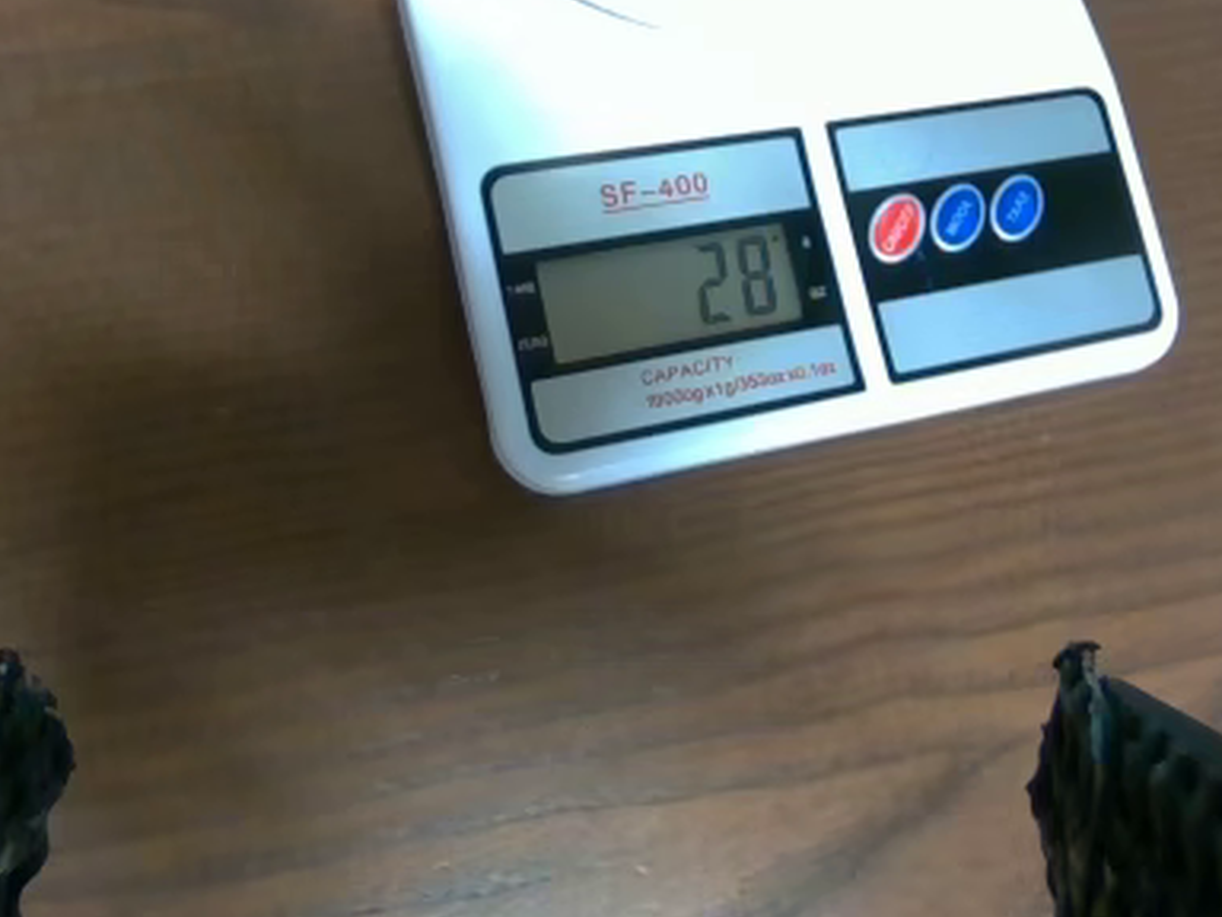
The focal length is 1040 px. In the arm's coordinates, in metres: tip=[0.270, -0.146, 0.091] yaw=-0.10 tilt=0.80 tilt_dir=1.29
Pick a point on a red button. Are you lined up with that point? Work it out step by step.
Red button: at (902, 214)
Spot straight below the gripper: (455, 728)
Error right in the picture ≈ 0.086 m
Error up in the picture ≈ 0.101 m
Picture right, in the arm's axes = (cos(yaw), sin(yaw)) = (cos(-0.10), sin(-0.10)) = (0.995, -0.100)
Picture up, in the arm's axes = (-sin(yaw), cos(yaw)) = (0.100, 0.995)
Move = error right × picture right + error up × picture up = 0.086 × (0.995, -0.100) + 0.101 × (0.100, 0.995) = (0.096, 0.092) m
Target = tip + move = (0.270, -0.146) + (0.096, 0.092) = (0.366, -0.054) m
Distance to move = √(0.096² + 0.092²) = 0.133 m
Lined up (within 0.02 m)? 0.133 ≥ 0.02, so no
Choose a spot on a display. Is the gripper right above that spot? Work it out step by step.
Display: at (695, 288)
Spot straight below the gripper: (455, 728)
Error right in the picture ≈ 0.042 m
Error up in the picture ≈ 0.082 m
Picture right, in the arm's axes = (cos(yaw), sin(yaw)) = (cos(-0.10), sin(-0.10)) = (0.995, -0.100)
Picture up, in the arm's axes = (-sin(yaw), cos(yaw)) = (0.100, 0.995)
Move = error right × picture right + error up × picture up = 0.042 × (0.995, -0.100) + 0.082 × (0.100, 0.995) = (0.050, 0.077) m
Target = tip + move = (0.270, -0.146) + (0.050, 0.077) = (0.320, -0.069) m
Distance to move = √(0.050² + 0.077²) = 0.092 m
Lined up (within 0.02 m)? 0.092 ≥ 0.02, so no
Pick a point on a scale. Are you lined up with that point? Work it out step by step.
Scale: at (793, 179)
Spot straight below the gripper: (455, 728)
Error right in the picture ≈ 0.063 m
Error up in the picture ≈ 0.106 m
Picture right, in the arm's axes = (cos(yaw), sin(yaw)) = (cos(-0.10), sin(-0.10)) = (0.995, -0.100)
Picture up, in the arm's axes = (-sin(yaw), cos(yaw)) = (0.100, 0.995)
Move = error right × picture right + error up × picture up = 0.063 × (0.995, -0.100) + 0.106 × (0.100, 0.995) = (0.073, 0.099) m
Target = tip + move = (0.270, -0.146) + (0.073, 0.099) = (0.343, -0.047) m
Distance to move = √(0.073² + 0.099²) = 0.123 m
Lined up (within 0.02 m)? 0.123 ≥ 0.02, so no
